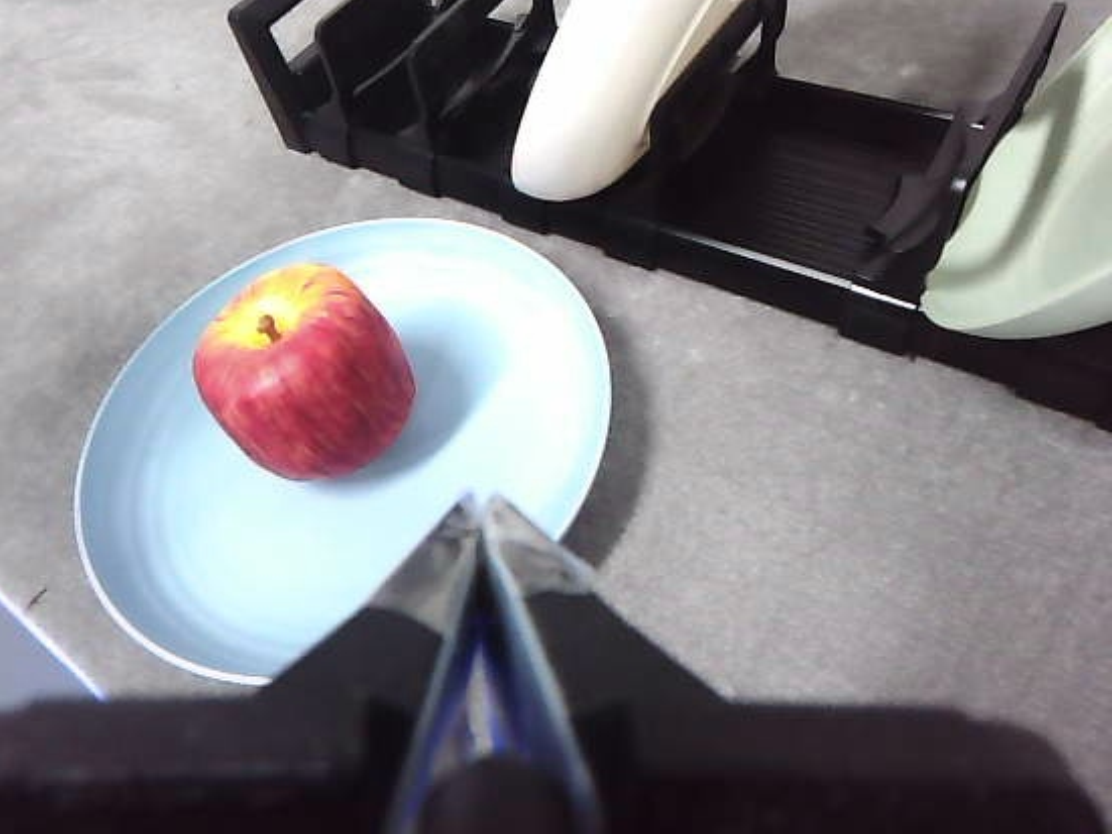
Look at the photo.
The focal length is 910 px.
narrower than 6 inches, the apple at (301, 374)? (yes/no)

yes

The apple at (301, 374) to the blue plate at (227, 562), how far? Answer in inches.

3 inches

